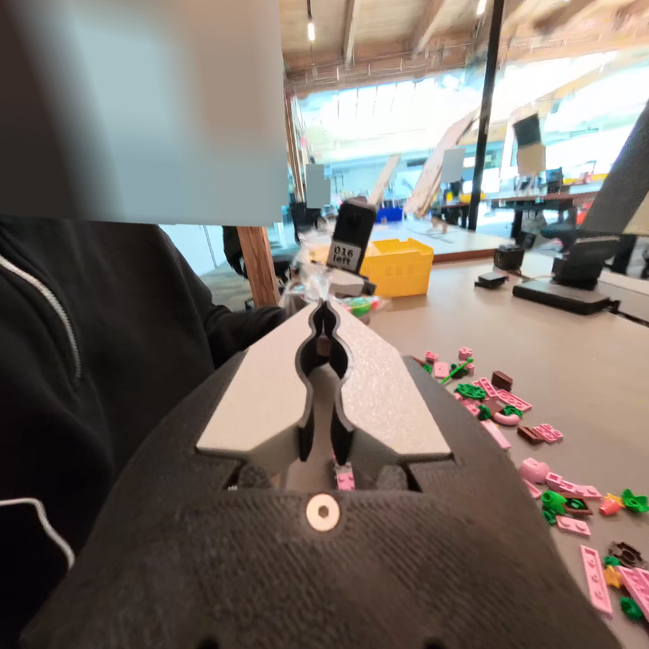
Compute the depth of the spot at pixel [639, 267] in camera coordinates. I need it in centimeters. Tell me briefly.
About 225.8 centimeters from the camera.
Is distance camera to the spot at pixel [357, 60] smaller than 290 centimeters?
No
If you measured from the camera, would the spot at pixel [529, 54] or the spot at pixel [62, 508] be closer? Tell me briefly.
I'd say the spot at pixel [62, 508].
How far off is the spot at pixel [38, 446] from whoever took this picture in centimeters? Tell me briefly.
It's about 16.4 centimeters away.
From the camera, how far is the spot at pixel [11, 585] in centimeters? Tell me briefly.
Estimated at 15.0 centimeters.
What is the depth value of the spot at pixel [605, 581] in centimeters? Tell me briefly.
The spot at pixel [605, 581] sits about 15.3 centimeters away.
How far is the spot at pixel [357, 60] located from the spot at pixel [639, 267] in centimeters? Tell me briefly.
About 553.1 centimeters apart.
